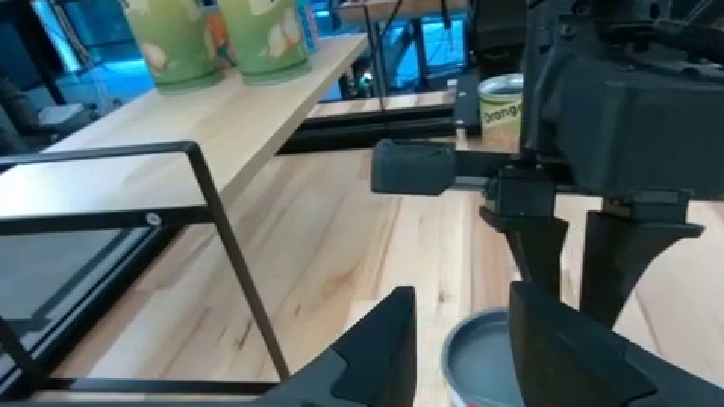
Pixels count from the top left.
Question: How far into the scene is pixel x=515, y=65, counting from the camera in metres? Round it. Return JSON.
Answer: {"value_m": 0.60}

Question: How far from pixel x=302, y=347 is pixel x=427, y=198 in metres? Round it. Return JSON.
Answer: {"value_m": 0.22}

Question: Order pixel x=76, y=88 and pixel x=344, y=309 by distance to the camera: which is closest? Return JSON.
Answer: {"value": "pixel x=344, y=309"}

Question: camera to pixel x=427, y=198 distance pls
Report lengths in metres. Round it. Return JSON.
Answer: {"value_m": 0.52}

